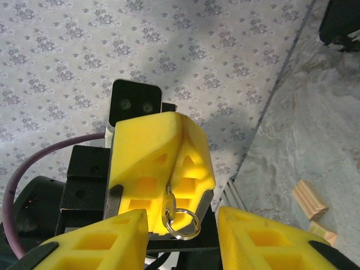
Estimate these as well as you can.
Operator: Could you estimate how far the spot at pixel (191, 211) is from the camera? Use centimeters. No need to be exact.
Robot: 11cm
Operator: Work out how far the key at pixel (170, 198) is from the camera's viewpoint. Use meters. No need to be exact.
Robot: 0.10m
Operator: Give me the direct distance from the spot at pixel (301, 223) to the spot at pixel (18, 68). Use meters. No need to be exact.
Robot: 0.75m
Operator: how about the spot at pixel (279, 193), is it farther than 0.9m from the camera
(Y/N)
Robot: N
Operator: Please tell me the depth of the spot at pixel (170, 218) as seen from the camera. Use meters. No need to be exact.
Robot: 0.10m
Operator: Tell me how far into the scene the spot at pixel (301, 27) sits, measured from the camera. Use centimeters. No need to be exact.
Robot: 58cm
